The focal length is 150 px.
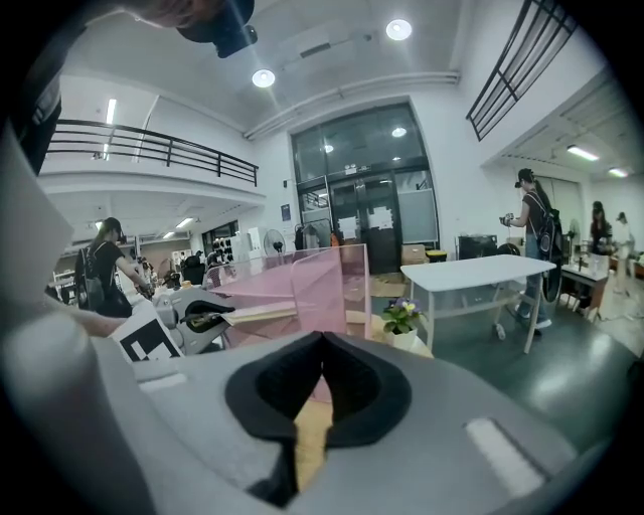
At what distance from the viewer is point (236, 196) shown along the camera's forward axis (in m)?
3.226

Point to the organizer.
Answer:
(312, 283)

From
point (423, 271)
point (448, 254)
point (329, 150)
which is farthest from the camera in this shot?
point (329, 150)

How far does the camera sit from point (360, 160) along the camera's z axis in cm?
324.7

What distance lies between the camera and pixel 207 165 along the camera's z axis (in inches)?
102.18

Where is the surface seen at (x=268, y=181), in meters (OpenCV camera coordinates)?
(-1.557, -2.126, 3.890)

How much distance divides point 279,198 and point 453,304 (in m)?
4.137

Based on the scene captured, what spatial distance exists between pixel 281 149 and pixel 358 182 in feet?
7.683

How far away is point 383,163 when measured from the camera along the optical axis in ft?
9.991

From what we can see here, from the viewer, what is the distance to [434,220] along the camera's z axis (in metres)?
2.908

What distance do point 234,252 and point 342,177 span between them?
371.7 cm

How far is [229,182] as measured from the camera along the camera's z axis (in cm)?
294.3

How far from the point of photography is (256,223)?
4265 mm

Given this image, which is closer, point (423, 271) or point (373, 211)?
point (423, 271)

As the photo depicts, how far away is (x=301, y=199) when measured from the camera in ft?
12.872

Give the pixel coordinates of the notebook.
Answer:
(263, 314)

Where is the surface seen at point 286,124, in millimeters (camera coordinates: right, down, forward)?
(-1030, -3682, 3359)

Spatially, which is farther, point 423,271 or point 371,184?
point 371,184

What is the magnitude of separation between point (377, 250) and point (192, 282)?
3519 mm
